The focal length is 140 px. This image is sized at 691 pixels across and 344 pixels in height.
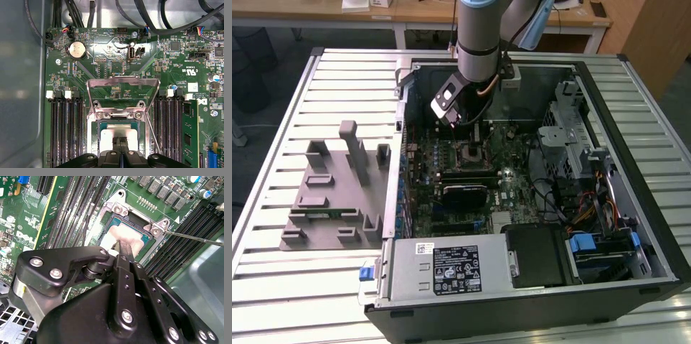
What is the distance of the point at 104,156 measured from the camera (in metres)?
0.104

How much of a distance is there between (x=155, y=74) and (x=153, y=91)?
21 millimetres

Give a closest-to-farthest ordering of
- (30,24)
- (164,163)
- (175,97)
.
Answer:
(164,163) < (30,24) < (175,97)

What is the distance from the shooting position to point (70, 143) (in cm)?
16.6

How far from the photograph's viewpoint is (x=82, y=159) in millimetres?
96

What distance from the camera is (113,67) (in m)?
0.173

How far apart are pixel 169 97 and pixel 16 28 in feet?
0.555

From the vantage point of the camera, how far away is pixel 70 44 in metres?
0.168

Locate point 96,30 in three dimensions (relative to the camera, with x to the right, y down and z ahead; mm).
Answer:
(-19, -69, 175)

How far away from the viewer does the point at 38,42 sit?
0.522 ft

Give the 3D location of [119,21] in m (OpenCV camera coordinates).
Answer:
(0.012, -0.087, 0.190)

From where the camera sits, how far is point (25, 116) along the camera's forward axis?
0.134 meters

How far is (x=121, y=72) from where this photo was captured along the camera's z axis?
17.3 cm

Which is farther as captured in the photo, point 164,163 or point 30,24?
point 30,24

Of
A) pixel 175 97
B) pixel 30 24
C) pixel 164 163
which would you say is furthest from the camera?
pixel 175 97

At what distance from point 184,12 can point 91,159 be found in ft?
0.707

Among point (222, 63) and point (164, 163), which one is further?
point (222, 63)

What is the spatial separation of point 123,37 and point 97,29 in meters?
0.035

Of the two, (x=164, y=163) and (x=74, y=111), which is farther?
(x=74, y=111)

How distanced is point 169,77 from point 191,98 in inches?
1.41

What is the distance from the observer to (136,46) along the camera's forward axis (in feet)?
0.574

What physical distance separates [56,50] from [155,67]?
0.125 metres

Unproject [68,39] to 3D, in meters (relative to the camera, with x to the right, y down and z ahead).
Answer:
(-0.054, -0.058, 0.174)
